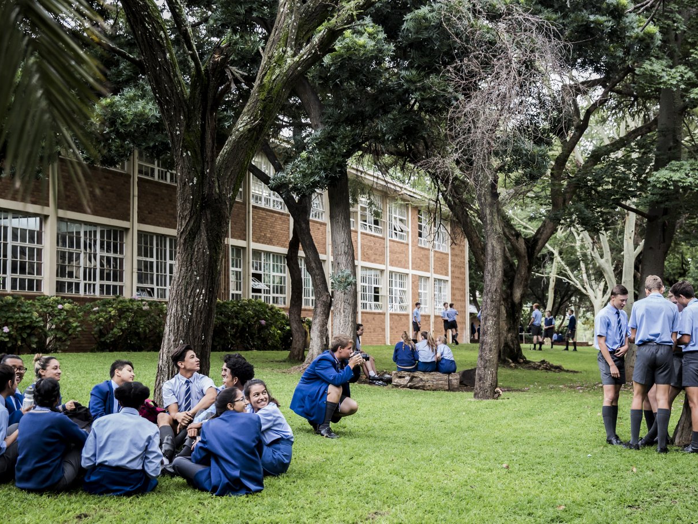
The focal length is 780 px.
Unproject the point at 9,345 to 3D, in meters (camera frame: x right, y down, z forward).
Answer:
(-7.49, 1.85, 17.63)

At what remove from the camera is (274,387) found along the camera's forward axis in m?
14.3

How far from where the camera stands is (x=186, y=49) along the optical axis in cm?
877

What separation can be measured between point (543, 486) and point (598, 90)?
606 inches

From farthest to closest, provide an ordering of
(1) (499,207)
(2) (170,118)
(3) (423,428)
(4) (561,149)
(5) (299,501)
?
(4) (561,149)
(1) (499,207)
(3) (423,428)
(2) (170,118)
(5) (299,501)

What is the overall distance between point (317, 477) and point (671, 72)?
12.3m

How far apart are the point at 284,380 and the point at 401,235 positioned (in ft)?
72.1

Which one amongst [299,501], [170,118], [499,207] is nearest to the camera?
[299,501]

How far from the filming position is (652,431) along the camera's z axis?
870 centimetres

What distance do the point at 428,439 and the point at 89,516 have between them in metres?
4.71

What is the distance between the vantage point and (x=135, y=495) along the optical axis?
6.24 m

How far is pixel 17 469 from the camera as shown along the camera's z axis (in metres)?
6.23

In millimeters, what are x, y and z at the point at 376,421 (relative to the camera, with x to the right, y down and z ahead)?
(388, 2262, 10996)

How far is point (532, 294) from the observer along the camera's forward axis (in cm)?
5249

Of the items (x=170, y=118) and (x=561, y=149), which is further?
(x=561, y=149)

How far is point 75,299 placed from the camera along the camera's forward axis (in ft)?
68.9

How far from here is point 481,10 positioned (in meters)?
14.2

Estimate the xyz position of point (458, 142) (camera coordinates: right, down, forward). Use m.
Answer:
(1.94, -2.11, 13.65)

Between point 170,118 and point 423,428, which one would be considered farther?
point 423,428

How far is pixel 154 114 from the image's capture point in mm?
16088

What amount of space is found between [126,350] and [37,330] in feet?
9.80

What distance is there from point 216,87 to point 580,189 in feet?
38.6
